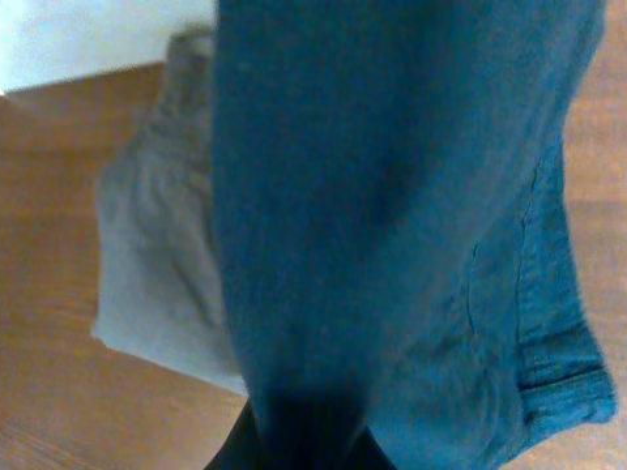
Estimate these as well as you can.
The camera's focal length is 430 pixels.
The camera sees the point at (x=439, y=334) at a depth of 10.0 inches.
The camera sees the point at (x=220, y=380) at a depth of 12.6 inches.
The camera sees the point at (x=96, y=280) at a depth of 16.1 inches.
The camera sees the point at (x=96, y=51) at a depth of 16.0 inches.
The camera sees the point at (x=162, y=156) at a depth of 13.5 inches.
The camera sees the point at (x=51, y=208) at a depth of 17.6 inches.
